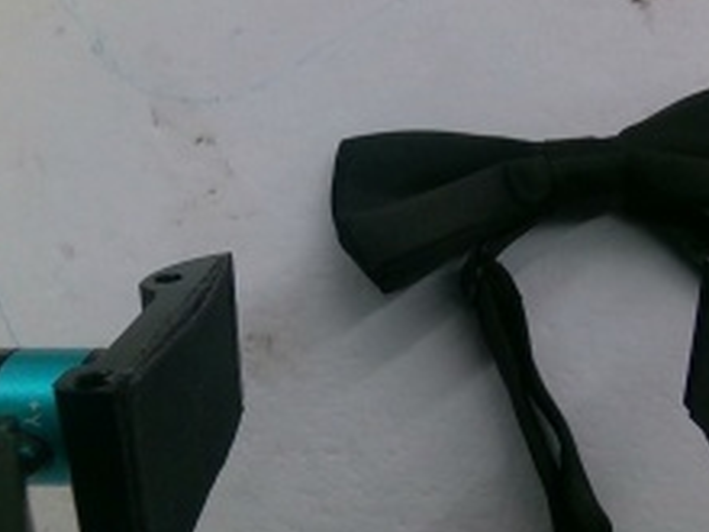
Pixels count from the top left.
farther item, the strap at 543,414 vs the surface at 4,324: the surface at 4,324
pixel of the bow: 584,185
